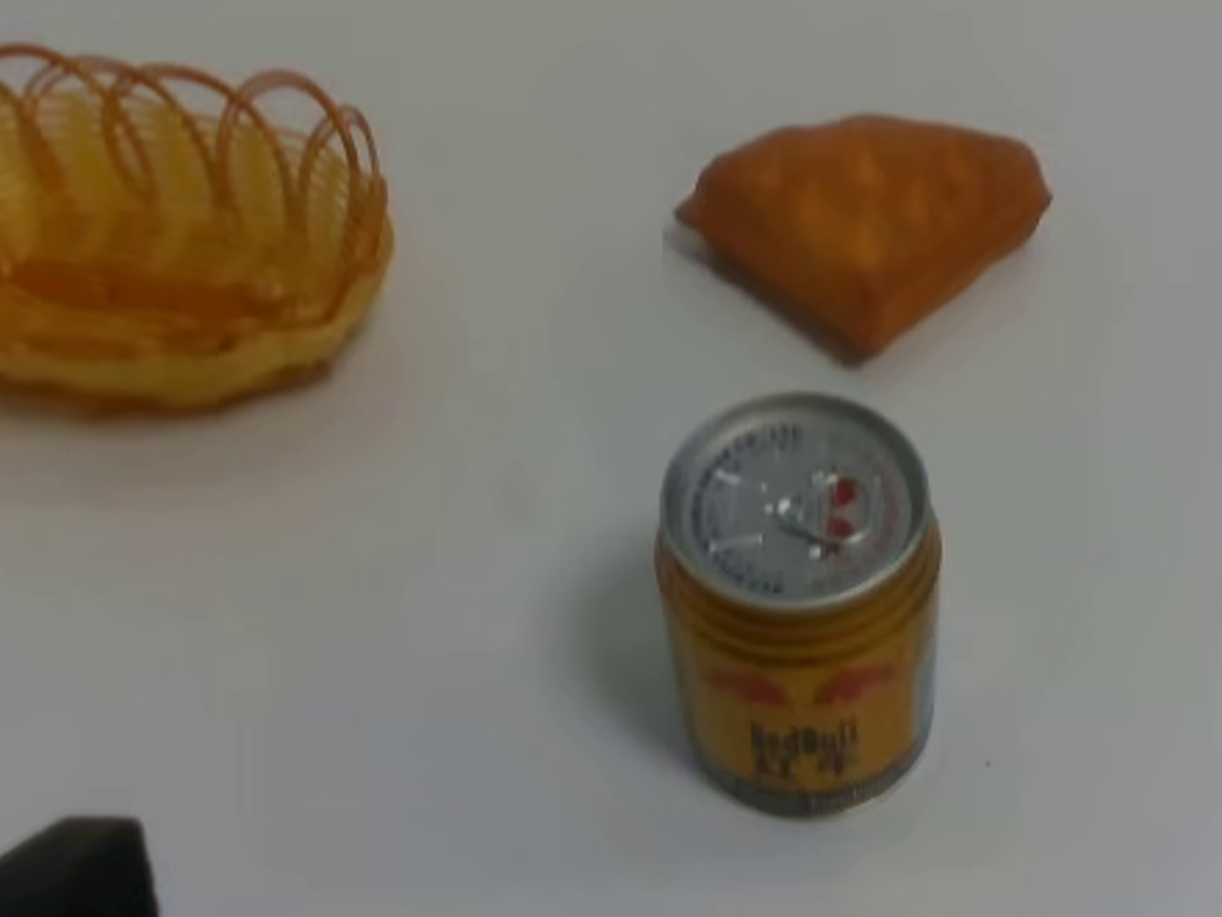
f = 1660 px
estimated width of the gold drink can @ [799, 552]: 2.4 inches.
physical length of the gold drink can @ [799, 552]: 4.1 inches.
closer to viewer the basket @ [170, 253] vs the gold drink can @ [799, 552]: The gold drink can.
